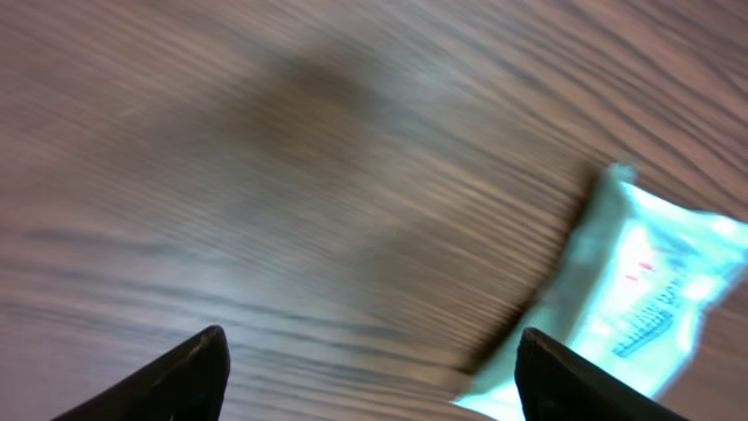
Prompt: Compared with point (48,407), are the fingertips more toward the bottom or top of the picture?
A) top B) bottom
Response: A

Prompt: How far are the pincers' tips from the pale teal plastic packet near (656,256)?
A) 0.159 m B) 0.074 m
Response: A

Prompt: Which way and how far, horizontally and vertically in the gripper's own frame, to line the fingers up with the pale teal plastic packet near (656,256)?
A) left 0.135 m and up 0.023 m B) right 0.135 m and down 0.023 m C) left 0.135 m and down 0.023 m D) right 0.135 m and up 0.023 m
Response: B

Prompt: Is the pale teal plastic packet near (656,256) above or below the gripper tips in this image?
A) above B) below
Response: A

